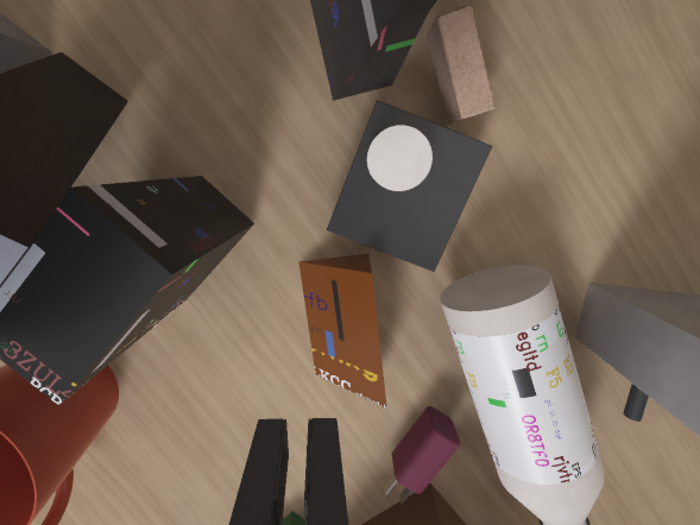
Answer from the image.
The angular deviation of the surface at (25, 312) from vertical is 90°.
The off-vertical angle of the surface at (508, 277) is 0°.
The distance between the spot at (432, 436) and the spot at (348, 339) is 9 cm.
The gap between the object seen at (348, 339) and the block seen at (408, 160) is 1 cm.
